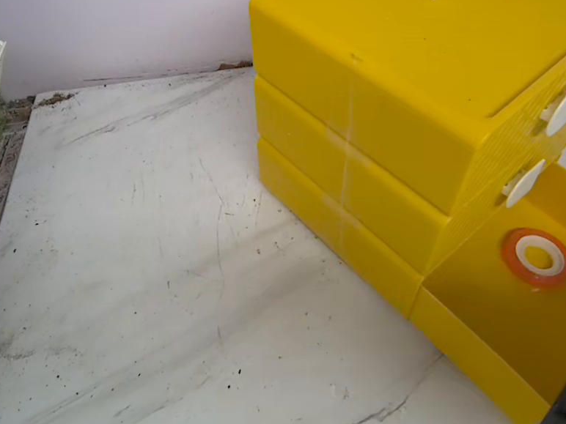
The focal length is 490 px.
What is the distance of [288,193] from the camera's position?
1.689 ft

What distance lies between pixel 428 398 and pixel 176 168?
0.34 meters

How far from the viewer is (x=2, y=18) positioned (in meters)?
0.58

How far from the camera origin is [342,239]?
1.558 feet

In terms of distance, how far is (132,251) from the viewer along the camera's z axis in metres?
0.51

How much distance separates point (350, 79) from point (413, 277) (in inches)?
6.31

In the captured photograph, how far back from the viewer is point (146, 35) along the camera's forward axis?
631 mm

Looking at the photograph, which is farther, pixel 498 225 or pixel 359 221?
pixel 498 225

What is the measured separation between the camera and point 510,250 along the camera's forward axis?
501 mm

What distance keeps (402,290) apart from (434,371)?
0.07 m

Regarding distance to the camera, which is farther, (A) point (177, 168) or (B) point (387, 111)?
(A) point (177, 168)

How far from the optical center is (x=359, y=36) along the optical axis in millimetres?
348

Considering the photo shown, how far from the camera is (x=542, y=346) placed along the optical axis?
460mm

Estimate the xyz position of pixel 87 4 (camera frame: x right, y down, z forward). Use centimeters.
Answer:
(-25.1, -25.0, 58.5)

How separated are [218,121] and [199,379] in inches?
11.98

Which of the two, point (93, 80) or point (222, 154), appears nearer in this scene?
point (222, 154)

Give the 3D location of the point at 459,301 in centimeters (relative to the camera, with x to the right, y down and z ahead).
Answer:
(15.1, 7.3, 48.0)

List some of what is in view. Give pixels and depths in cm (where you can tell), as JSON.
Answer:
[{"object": "matching red-orange ring", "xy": [523, 271]}, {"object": "yellow plastic three-drawer cabinet", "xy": [424, 12], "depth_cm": 36.2}]
